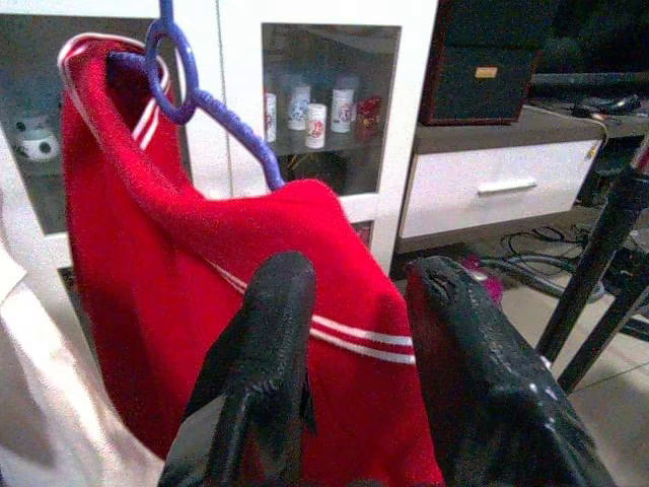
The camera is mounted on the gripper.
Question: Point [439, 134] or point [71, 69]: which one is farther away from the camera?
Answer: Point [439, 134]

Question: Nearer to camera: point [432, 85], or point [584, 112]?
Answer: Point [432, 85]

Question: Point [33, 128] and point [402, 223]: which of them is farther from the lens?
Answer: Point [402, 223]

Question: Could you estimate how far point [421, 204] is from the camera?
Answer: 946 millimeters

